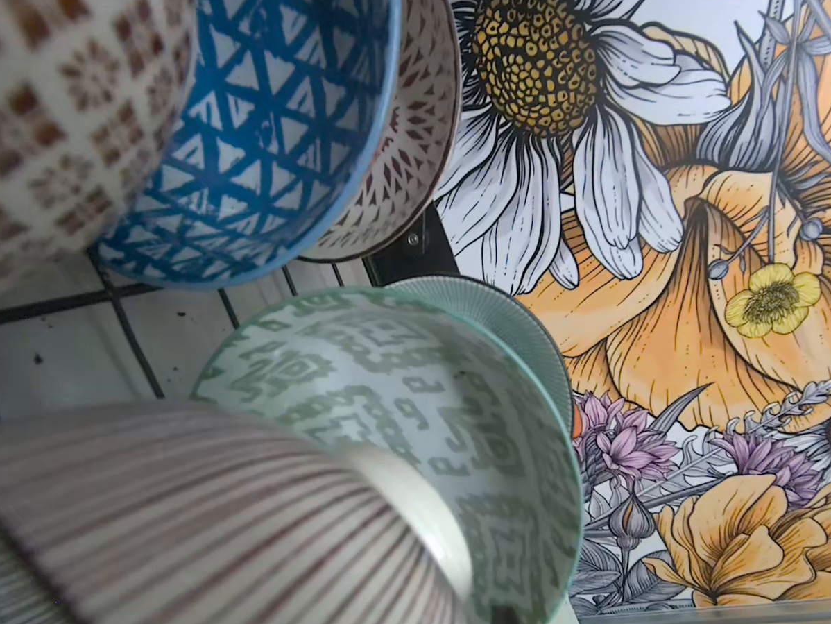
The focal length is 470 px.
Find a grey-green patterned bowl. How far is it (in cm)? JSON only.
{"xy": [356, 364], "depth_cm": 16.3}
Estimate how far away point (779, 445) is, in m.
0.427
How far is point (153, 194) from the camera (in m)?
0.147
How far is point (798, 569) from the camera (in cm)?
48.2
